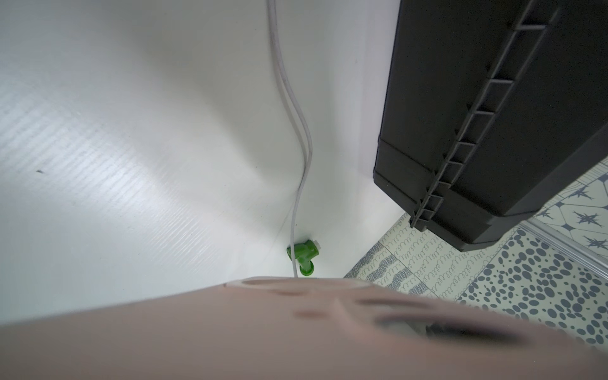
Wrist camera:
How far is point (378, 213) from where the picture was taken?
~20.8 inches

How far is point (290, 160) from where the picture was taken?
~8.7 inches

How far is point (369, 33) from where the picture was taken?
~7.4 inches

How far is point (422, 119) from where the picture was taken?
~8.9 inches

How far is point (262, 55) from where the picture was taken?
~5.7 inches

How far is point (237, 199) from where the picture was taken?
~8.1 inches

